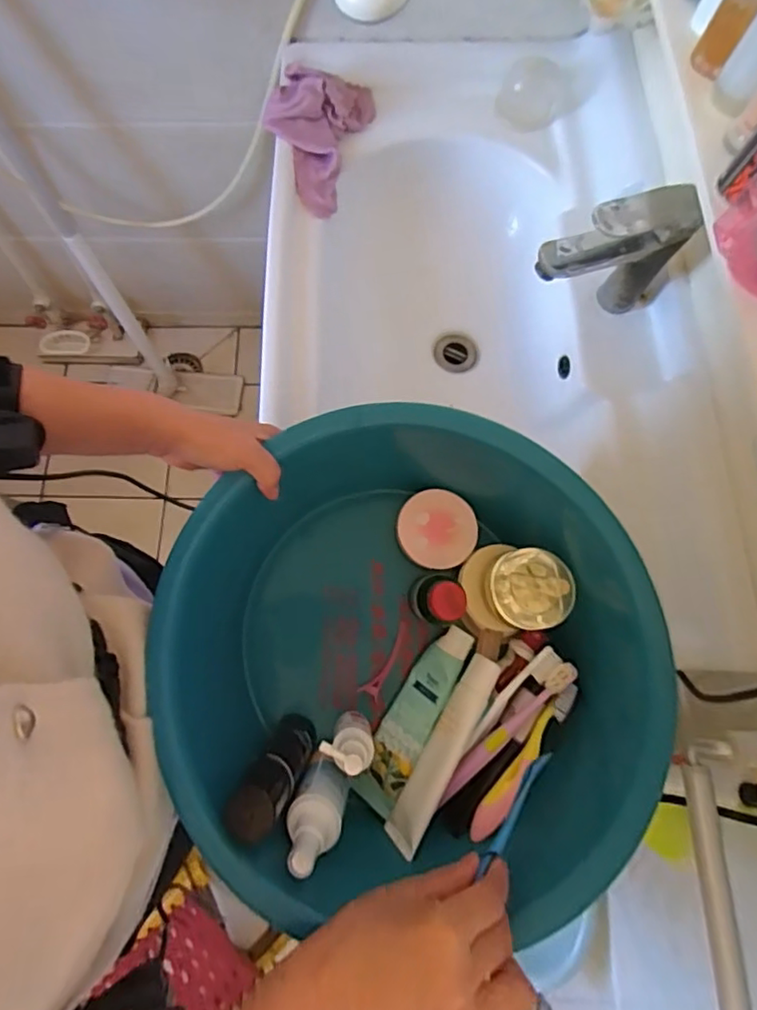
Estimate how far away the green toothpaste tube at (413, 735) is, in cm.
51.8
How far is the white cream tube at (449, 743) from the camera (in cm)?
48.4
